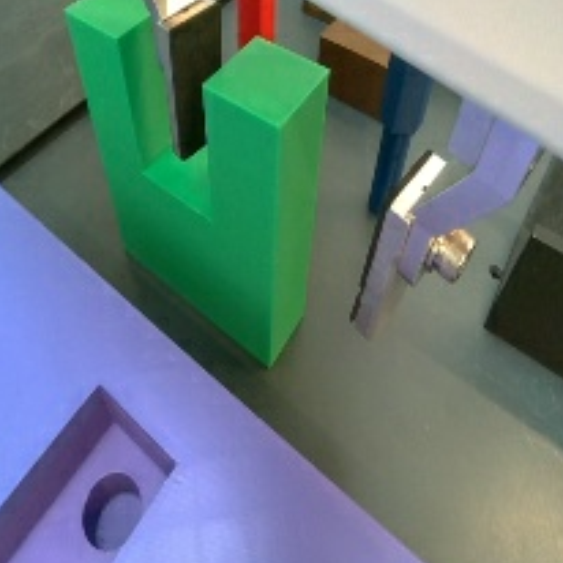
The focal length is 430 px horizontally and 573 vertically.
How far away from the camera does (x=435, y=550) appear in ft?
0.542

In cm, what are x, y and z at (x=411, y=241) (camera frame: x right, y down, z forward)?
(3.2, -0.7, 11.0)

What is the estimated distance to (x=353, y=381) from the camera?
200 mm

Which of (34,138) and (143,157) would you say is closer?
(143,157)

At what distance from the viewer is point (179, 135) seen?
0.160m

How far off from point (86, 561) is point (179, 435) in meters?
0.042

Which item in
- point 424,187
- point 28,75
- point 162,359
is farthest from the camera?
point 28,75

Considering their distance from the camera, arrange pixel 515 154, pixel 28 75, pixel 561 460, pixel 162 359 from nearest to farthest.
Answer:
pixel 515 154 → pixel 162 359 → pixel 561 460 → pixel 28 75

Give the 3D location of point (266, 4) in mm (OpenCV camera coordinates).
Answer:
(-8, -112, 233)

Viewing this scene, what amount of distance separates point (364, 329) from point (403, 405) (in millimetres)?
77

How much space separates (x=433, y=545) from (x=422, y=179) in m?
0.113

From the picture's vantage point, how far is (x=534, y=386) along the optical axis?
20.4 centimetres

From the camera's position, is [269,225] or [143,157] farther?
[143,157]

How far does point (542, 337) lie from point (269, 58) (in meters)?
0.155

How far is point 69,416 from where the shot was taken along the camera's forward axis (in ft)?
0.415

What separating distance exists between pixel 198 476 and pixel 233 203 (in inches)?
2.86

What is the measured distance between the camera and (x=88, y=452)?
0.462ft

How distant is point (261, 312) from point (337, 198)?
0.103 meters

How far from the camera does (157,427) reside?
0.127 metres

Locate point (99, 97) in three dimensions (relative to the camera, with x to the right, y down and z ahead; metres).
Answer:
(-0.076, -0.058, 0.174)

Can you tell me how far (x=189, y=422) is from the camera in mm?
128

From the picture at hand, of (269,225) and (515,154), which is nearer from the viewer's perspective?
(515,154)

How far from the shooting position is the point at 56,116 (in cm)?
27.8
